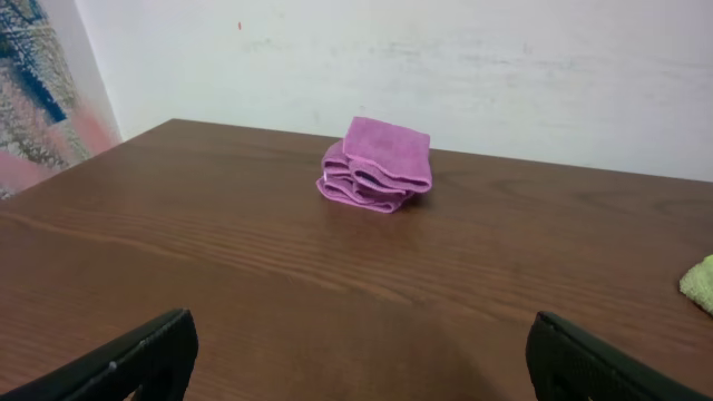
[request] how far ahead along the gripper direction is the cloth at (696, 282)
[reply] approximately 194 millimetres
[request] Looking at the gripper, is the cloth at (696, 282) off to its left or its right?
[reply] right
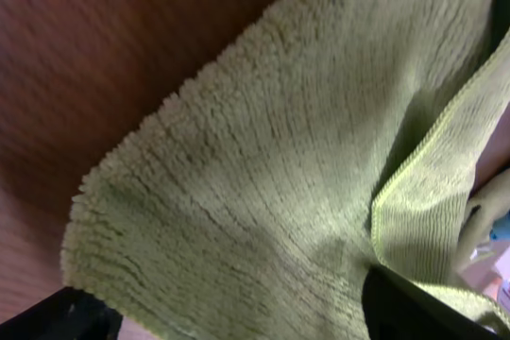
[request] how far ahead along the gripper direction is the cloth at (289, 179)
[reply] approximately 33 millimetres
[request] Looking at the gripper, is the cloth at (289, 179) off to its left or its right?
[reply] right
